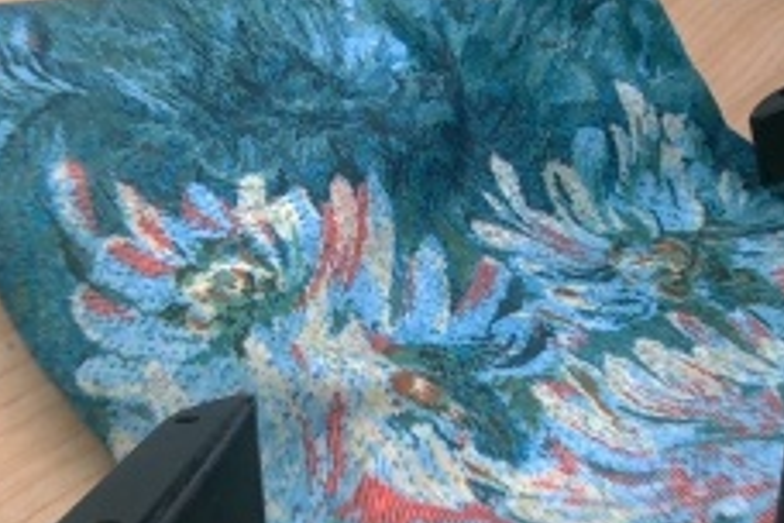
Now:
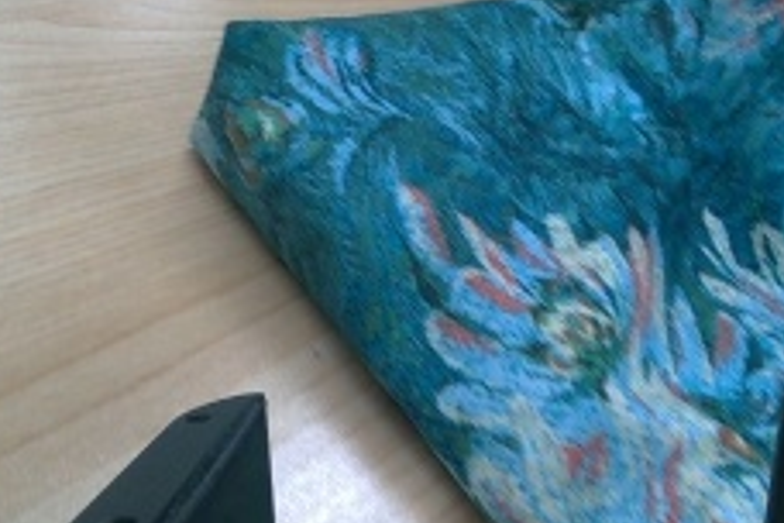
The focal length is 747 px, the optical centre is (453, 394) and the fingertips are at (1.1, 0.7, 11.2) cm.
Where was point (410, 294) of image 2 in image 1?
[58, 270]
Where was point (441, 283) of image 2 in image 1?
[86, 255]
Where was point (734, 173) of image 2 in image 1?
[520, 112]
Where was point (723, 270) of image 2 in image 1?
[507, 214]
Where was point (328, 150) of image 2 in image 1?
out of view
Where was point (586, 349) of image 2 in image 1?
[229, 305]
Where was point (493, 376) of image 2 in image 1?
[128, 344]
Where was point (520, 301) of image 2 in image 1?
[168, 263]
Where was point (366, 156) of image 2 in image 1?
[26, 136]
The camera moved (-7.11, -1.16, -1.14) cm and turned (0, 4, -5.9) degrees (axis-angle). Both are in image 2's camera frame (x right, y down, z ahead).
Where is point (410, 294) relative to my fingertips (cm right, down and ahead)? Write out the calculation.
Same point in image 1: (58, 270)
Lens distortion: small
Corrected for the turn = (58, 270) rotated by (0, -4, 5.9) degrees = (4, 221)
Parallax in x = 4 - 410 = -406 px
Pixels from centre = 4 - 453 = -449 px
Depth = (focal length × move right - pixels from centre × move ahead) / parallax = (747 × (-7.11) - (-449) × (-1.14)) / (-406) = (-5311.17 - 511.86) / (-406) = -5823.03 / (-406) = 14.3 cm
Right of the camera = (x - centre x) × depth / focal length = (410 - 453) × 14.3 / 747 = -0.8 cm
Down from the camera = (y - centre y) × depth / focal length = (294 - 394) × 14.3 / 747 = -1.9 cm
Offset = (right, down, depth) - fingertips = (-0.8, -1.9, 14.3) - (1.1, 0.7, 11.2) = (-1.9, -2.6, 3.1) cm
Between the fingers? no
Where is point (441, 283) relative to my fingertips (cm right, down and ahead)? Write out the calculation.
Same point in image 1: (86, 255)
Lens distortion: small
Corrected for the turn = (86, 255) rotated by (0, -4, 5.9) degrees = (36, 209)
Parallax in x = 36 - 441 = -405 px
Pixels from centre = 36 - 453 = -417 px
Depth = (focal length × move right - pixels from centre × move ahead) / parallax = (747 × (-7.11) - (-417) × (-1.14)) / (-405) = (-5311.17 - 475.38) / (-405) = -5786.55 / (-405) = 14.3 cm
Right of the camera = (x - centre x) × depth / focal length = (441 - 453) × 14.3 / 747 = -0.2 cm
Down from the camera = (y - centre y) × depth / focal length = (283 - 394) × 14.3 / 747 = -2.1 cm
Offset = (right, down, depth) - fingertips = (-0.2, -2.1, 14.3) - (1.1, 0.7, 11.2) = (-1.3, -2.8, 3.1) cm
Between the fingers? no
